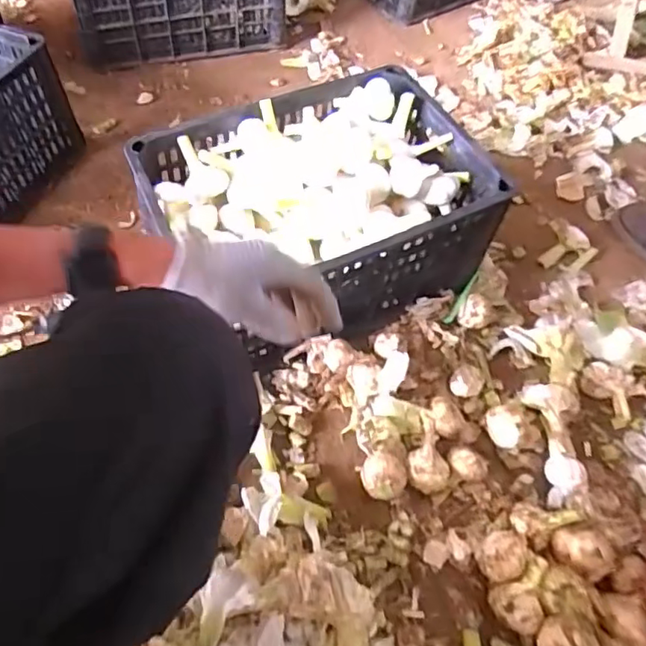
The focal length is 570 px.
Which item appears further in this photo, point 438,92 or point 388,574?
point 438,92

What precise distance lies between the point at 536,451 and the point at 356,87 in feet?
1.88

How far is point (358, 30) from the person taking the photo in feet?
4.25

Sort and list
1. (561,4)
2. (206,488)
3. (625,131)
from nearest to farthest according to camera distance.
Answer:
(206,488) → (625,131) → (561,4)

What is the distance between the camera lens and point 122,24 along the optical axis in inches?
42.80

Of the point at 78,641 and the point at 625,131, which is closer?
the point at 78,641

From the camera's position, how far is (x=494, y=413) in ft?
2.62

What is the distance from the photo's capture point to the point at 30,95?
0.88m

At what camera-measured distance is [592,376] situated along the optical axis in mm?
854

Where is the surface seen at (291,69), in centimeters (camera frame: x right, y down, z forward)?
(-7.0, -55.9, 121.0)

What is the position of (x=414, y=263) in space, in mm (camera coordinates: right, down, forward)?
(122, -83, 790)

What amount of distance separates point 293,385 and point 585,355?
0.42m

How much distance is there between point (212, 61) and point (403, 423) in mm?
896

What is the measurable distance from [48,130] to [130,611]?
2.902ft

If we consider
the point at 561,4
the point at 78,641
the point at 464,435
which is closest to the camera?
the point at 78,641

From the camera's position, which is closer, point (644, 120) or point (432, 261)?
point (432, 261)

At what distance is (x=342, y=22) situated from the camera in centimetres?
130.4

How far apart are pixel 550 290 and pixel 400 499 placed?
0.41 meters

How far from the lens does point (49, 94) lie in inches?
35.15

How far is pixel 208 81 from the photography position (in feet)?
3.81

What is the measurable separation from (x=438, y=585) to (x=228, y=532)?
25.3 cm

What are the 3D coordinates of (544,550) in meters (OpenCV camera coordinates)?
(0.251, 0.260, 0.718)

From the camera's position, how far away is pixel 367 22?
132.2cm
